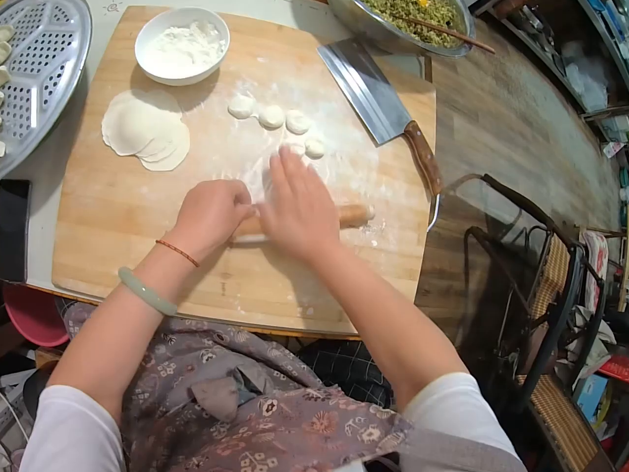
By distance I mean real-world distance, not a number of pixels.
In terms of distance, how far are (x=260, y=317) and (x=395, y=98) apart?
42.4cm

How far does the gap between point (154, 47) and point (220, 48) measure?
0.324 ft

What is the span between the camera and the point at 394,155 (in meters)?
0.488

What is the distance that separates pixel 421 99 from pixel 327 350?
479mm

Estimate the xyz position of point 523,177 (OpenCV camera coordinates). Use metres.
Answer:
(1.228, -0.340, 1.430)

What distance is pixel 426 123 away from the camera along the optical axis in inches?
19.90

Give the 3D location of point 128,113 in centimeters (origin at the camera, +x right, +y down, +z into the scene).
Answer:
(-25.0, -17.4, 33.6)

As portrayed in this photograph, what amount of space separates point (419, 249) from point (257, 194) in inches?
11.39

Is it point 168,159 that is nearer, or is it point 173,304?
point 173,304

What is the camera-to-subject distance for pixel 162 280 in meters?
0.261

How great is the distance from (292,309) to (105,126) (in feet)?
1.255

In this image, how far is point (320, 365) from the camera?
45.9cm

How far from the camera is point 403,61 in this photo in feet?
1.682

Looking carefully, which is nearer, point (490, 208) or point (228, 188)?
point (228, 188)

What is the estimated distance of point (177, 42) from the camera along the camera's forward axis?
0.345 m

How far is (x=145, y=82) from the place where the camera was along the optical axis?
35.1cm

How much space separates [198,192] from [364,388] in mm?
391

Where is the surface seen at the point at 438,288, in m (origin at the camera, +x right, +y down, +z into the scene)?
(0.531, 0.215, 1.195)

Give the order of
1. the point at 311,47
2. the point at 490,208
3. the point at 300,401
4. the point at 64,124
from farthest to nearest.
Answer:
the point at 490,208 > the point at 311,47 > the point at 64,124 > the point at 300,401

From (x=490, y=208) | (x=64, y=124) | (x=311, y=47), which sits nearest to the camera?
(x=64, y=124)

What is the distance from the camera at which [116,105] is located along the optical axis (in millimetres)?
330

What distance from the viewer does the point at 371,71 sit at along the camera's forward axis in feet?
1.942
